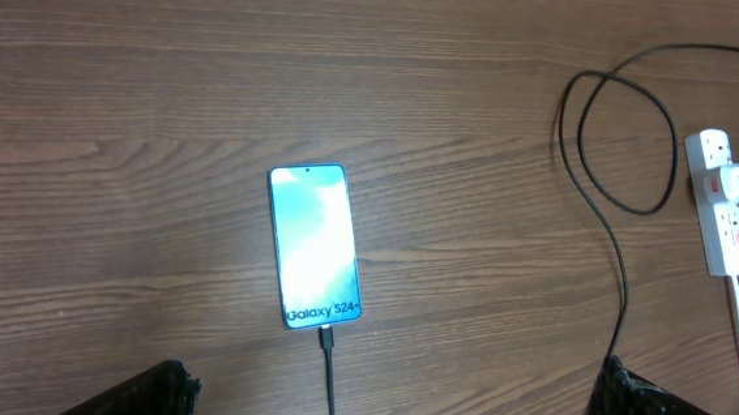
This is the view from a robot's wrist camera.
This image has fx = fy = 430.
> If the socket and the phone traded places, would the socket end up to the left or right of the phone?
left
> Which vertical line of a 3x3 composition grid lies closer to the socket: left or right?
right
